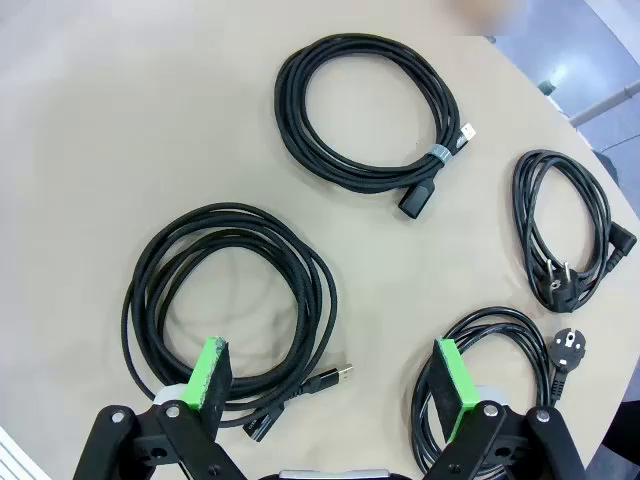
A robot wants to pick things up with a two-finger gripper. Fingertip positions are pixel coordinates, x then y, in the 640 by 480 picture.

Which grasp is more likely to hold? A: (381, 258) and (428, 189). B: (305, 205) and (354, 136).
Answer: B

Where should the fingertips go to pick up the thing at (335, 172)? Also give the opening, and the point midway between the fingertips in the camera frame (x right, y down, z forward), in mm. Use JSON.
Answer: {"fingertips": [[402, 141], [452, 187]], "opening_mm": 55, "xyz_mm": [86, -66, 275]}

